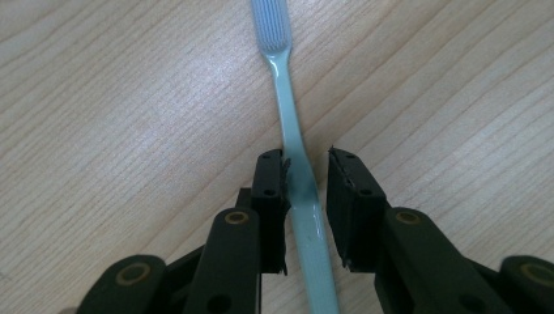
### Under 5 cm from the camera, the pale green toothbrush near (292, 118)?
a) No
b) Yes
a) No

### Under 20 cm from the camera, pixel (413, 83)?
a) Yes
b) No
a) Yes

### Under 7 cm from the camera, pixel (119, 115)?
a) Yes
b) No
b) No

